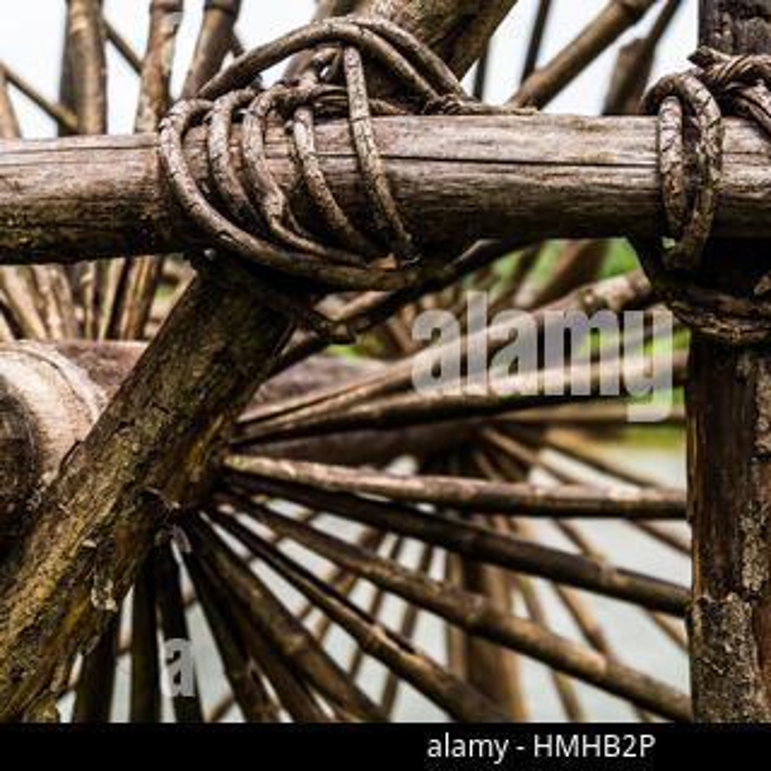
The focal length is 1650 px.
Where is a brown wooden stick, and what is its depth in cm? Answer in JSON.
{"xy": [485, 543], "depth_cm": 185.3}
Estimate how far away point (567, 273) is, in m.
2.70
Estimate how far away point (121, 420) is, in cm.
138.1
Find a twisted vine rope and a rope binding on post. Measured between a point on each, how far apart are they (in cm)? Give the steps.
Twisted vine rope: pixel (297, 109), depth ≈ 126.6 cm
Rope binding on post: pixel (704, 186), depth ≈ 123.2 cm
Offset across the image ≈ 31.6 cm
Depth offset = 126.6 − 123.2 = 3.4 cm
Distance = √(offset across the image² + depth offset²) = √(31.6² + 3.4²) = 31.8 cm
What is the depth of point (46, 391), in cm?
149.2
